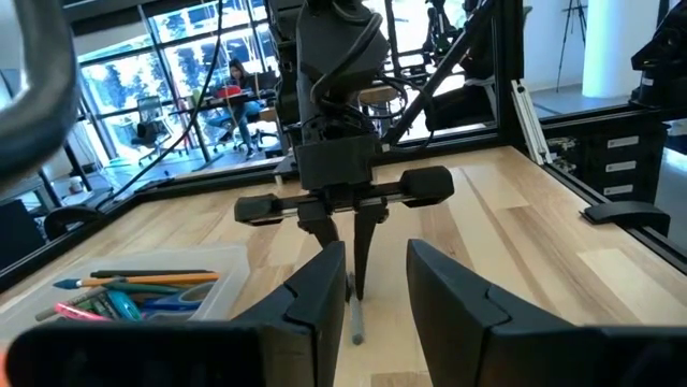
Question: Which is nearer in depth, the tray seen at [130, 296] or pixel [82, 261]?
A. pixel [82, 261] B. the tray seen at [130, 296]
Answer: B.

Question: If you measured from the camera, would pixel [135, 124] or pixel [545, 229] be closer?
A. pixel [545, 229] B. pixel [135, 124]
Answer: A.

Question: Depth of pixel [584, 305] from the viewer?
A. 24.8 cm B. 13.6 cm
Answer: A.

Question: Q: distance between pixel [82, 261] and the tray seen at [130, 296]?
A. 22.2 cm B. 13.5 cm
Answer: A.

